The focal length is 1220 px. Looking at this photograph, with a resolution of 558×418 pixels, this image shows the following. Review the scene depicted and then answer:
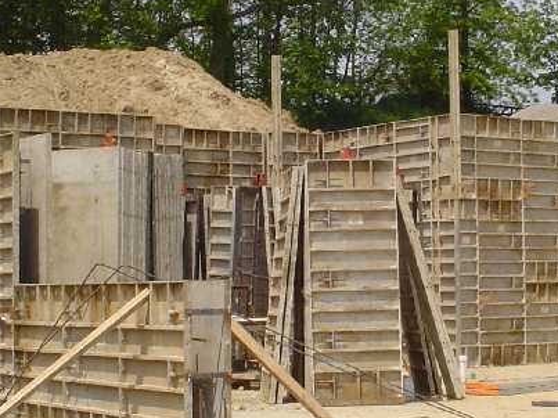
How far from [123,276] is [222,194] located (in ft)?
24.2

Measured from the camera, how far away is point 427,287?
18012 millimetres

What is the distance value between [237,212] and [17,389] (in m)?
7.47

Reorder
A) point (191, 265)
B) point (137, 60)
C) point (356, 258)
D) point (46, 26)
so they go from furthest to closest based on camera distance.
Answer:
1. point (46, 26)
2. point (137, 60)
3. point (191, 265)
4. point (356, 258)

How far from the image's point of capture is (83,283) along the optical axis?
13.3 metres

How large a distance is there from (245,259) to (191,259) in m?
1.06

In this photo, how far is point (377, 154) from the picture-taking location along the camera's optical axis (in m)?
25.4

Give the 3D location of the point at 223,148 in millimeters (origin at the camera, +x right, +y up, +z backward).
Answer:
(-1077, 1173, -23802)

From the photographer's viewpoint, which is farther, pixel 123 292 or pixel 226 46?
pixel 226 46

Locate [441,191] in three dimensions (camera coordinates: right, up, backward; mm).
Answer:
(3157, 337, -23662)

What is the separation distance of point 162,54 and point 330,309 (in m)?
18.4

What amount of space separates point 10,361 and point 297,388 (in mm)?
4362

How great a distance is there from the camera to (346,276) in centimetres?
1761

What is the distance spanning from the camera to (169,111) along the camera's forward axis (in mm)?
32309

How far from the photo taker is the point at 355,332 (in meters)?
17.5

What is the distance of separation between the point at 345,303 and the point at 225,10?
2960cm

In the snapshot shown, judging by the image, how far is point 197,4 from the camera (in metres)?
45.2

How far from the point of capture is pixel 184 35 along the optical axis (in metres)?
47.5

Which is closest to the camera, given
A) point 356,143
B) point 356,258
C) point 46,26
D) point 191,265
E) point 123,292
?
point 123,292

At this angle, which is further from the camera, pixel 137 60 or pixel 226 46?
pixel 226 46

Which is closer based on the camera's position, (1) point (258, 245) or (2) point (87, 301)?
(2) point (87, 301)

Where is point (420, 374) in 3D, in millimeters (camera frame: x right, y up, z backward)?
(2160, -2531, -18570)

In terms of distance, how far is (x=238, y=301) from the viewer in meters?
20.3
